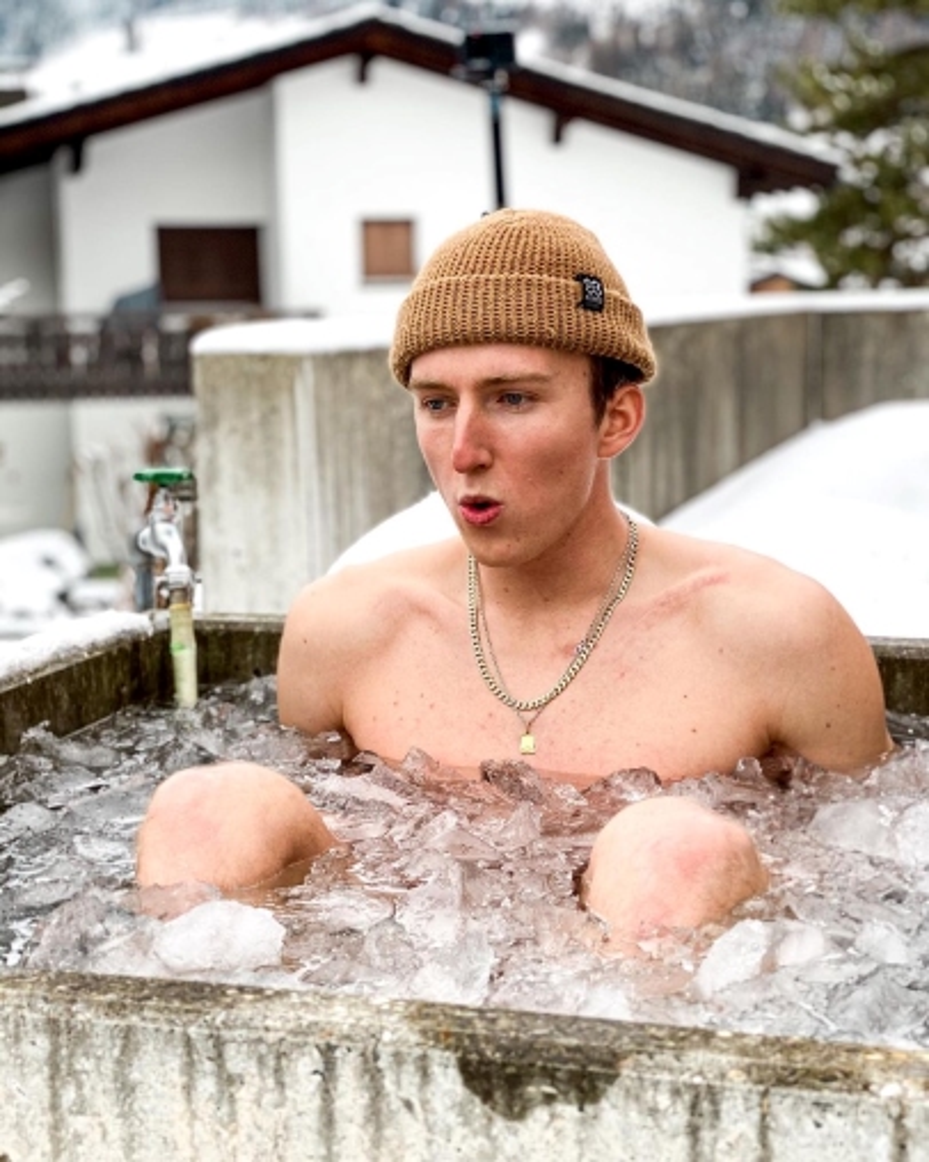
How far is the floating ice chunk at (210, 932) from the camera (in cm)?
212.7
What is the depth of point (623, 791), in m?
2.773
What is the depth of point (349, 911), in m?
2.391
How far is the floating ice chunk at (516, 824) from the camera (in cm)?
267.2
